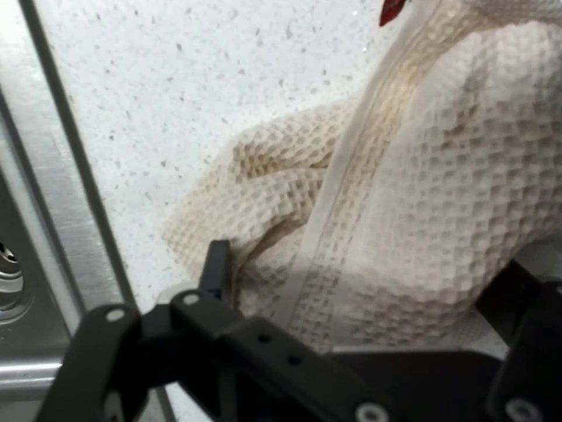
The bunched cloth at (442,176) lies at a distance from point (83,251) of about 183 mm.
Taking the bunched cloth at (442,176) as the reference, point (561,248) is farther away by 82 mm.
The offset in depth of point (197,159) relative to point (391,58) is 52 mm.
Measured from the camera, the farther of point (257,119) and point (83,251) is point (83,251).
Point (268,21) appears at a camera distance of 177 mm.
Point (306,283) has a depth from the camera of 156 mm.
